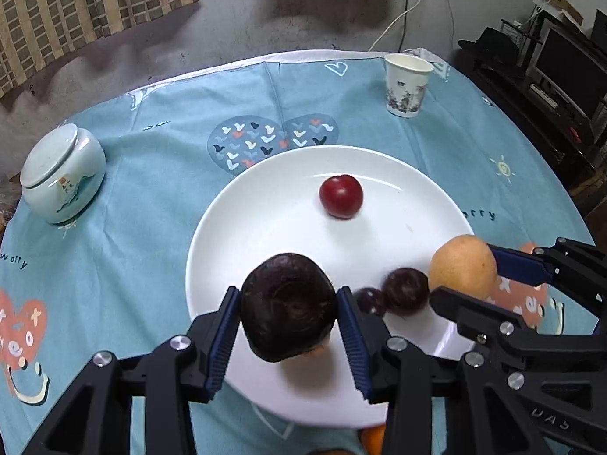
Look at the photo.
Prompt: If a vertical line is drawn on the image halfway between the pale lidded ceramic jar near (62, 176) and the dark purple-black fruit near (290, 312), is the pale lidded ceramic jar near (62, 176) to its right or left? Answer in JSON.
Response: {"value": "left"}

Prompt: If a cloth were dragged sideways across the view toward the left, which would be the final one it met, the paper cup near (406, 86) or the pale lidded ceramic jar near (62, 176)? Answer in JSON.
Response: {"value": "the pale lidded ceramic jar"}

Prompt: If depth is the z coordinate along the optical axis, pointing away from the lens, is the depth of the paper cup near (406, 86) lower than that of the dark purple-black fruit near (290, 312)? Answer in JSON.
Response: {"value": "no"}

